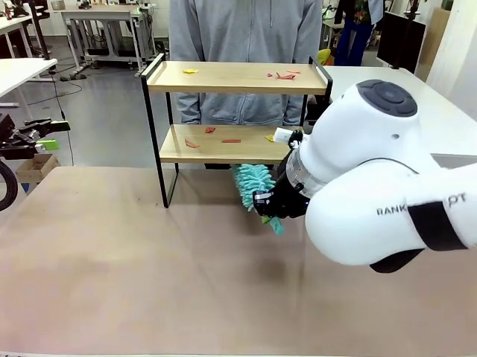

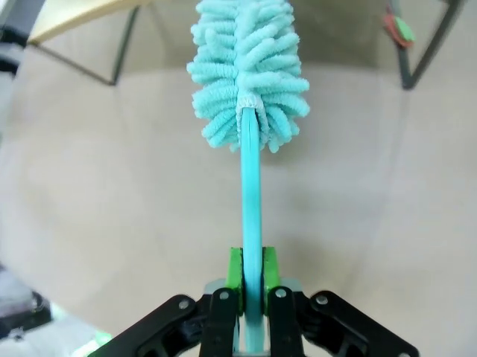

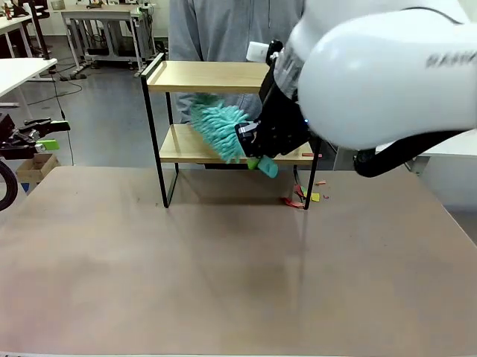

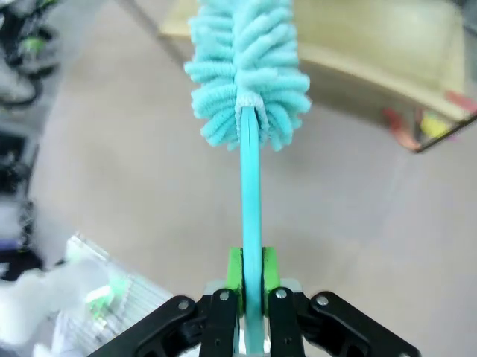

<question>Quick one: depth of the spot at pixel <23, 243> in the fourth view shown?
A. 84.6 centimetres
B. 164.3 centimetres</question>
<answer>B</answer>
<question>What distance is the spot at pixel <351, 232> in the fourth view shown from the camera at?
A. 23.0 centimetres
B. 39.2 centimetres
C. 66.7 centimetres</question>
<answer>B</answer>
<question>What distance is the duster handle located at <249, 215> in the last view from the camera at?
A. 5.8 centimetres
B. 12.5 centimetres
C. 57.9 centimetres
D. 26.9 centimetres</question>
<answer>B</answer>
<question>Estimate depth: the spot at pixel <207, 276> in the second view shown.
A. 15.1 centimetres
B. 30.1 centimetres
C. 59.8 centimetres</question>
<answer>B</answer>
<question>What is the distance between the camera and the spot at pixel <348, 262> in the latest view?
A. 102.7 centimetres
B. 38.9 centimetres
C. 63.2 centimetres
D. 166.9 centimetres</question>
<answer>B</answer>
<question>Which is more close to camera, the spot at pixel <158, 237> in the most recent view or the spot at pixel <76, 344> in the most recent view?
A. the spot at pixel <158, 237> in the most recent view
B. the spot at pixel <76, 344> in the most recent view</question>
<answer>A</answer>
